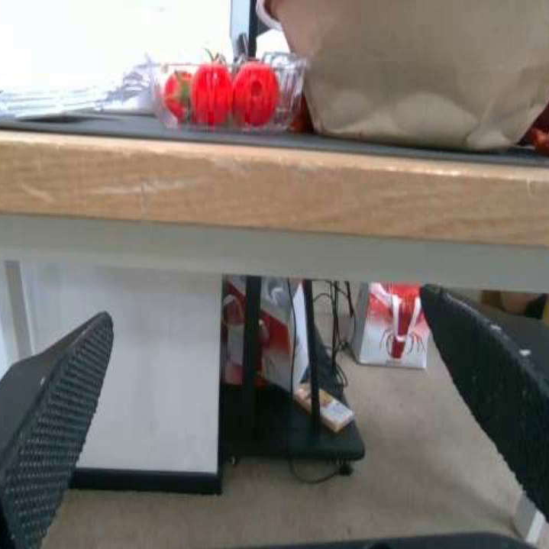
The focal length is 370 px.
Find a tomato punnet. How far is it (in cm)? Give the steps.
Pixel: (254, 85)
Edges: (233, 93), (279, 93)
Span in the image = 279 - 233 = 46 px
Physical span ≈ 2.6 cm
Distance = focal length × physical span / span in the image = 370 × 2.6 / 46 = 20.9 cm
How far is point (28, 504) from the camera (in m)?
0.07
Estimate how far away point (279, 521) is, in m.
0.94
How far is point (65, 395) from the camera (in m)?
0.09
